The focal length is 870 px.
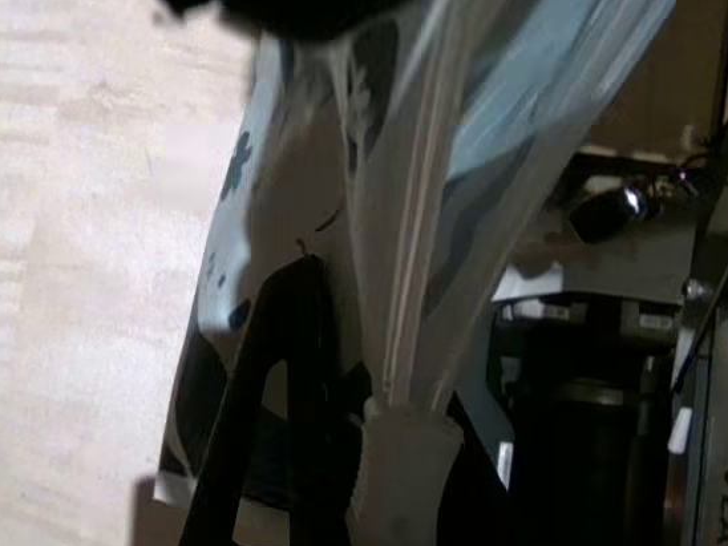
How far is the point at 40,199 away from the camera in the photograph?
264mm

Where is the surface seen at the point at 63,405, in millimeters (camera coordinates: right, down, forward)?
(-93, 41, 256)

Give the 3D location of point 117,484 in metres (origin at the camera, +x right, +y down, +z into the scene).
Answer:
(-0.076, 0.065, 0.254)

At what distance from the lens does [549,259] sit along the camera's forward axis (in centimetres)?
80.7

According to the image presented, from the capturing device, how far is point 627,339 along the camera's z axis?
33.98 inches

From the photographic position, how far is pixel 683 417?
39.2cm

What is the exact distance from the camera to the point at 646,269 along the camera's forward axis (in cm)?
80.5

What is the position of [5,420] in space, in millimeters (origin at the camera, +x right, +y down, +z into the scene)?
(-111, 46, 253)

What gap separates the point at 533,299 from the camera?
2.783 ft

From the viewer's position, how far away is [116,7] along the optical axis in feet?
0.91

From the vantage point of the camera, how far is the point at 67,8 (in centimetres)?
27.4

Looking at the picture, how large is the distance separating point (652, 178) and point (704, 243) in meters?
0.08

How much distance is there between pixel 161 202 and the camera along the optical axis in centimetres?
26.8
